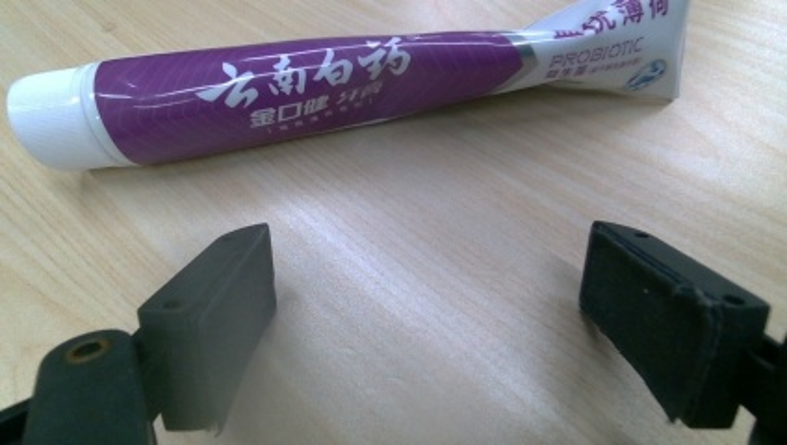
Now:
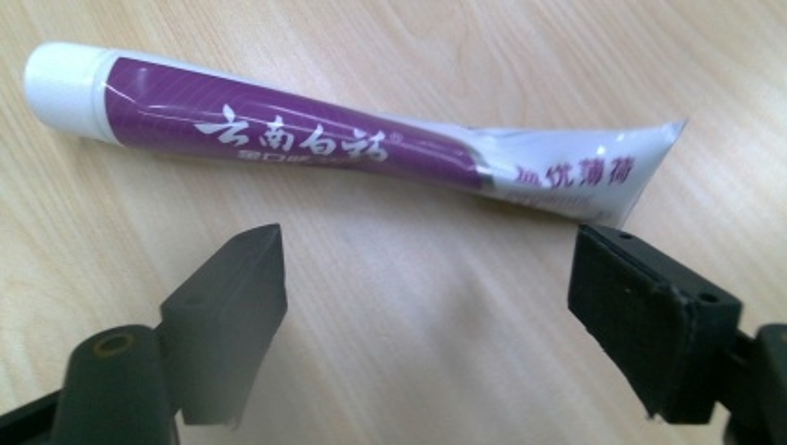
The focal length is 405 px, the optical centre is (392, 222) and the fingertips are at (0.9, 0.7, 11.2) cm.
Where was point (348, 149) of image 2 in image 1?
[366, 64]
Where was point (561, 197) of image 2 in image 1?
[609, 46]
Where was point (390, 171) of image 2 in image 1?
[417, 86]
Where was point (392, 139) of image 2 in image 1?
[411, 39]
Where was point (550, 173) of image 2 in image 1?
[588, 23]
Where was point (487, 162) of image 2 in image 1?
[522, 35]
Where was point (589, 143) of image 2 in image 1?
out of view
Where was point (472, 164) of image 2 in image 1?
[507, 41]
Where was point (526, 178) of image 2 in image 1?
[565, 34]
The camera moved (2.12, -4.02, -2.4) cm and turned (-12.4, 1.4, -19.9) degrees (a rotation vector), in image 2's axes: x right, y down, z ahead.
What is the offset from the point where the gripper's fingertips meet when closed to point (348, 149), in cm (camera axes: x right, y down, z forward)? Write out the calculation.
In image 1: (366, 64)
Lens distortion: small
Corrected for the turn = (366, 64) rotated by (12.4, -1.4, 19.9) degrees = (431, -48)
Shift in y = -48 - 149 = -197 px
Pixels from centre = -48 - 222 = -270 px
Depth = (focal length * move down - pixels from centre * move ahead) / shift = (405 * (-4.02) - (-270) * (-2.4)) / (-197) = (-1628.1 - 648) / (-197) = -2276.1 / (-197) = 11.6 cm
Right of the camera = (x - centre x) * depth / focal length = (348 - 392) * 11.6 / 405 = -1.3 cm
Down from the camera = (y - centre y) * depth / focal length = (149 - 222) * 11.6 / 405 = -2.1 cm
From the fingertips = (right, down, depth) - fingertips = (-1.3, -2.1, 11.6) - (0.9, 0.7, 11.2) = (-2.2, -2.8, 0.4) cm
Between the fingers? no
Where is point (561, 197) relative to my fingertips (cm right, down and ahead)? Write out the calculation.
In image 1: (609, 46)
Lens distortion: small
Corrected for the turn = (609, 46) rotated by (12.4, -1.4, 19.9) degrees = (685, 31)
Shift in y = 31 - 197 = -166 px
Pixels from centre = 31 - 222 = -191 px
Depth = (focal length * move down - pixels from centre * move ahead) / shift = (405 * (-4.02) - (-191) * (-2.4)) / (-166) = (-1628.1 - 458.4) / (-166) = -2086.5 / (-166) = 12.6 cm
Right of the camera = (x - centre x) * depth / focal length = (561 - 392) * 12.6 / 405 = 5.3 cm
Down from the camera = (y - centre y) * depth / focal length = (197 - 222) * 12.6 / 405 = -0.8 cm
From the fingertips = (right, down, depth) - fingertips = (5.3, -0.8, 12.6) - (0.9, 0.7, 11.2) = (4.4, -1.5, 1.4) cm
Between the fingers? no
